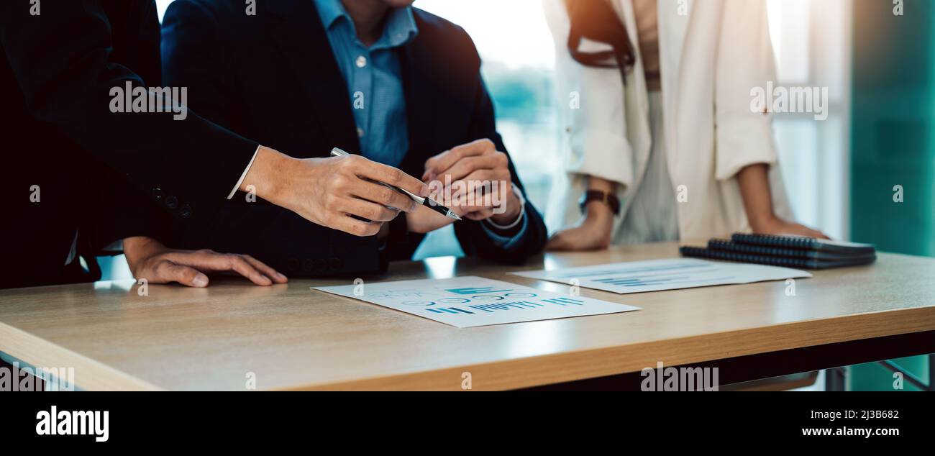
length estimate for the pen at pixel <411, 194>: 14 centimetres
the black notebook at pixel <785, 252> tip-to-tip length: 22 centimetres
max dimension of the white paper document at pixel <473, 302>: 30 centimetres
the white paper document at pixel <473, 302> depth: 117 centimetres
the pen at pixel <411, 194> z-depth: 120 centimetres
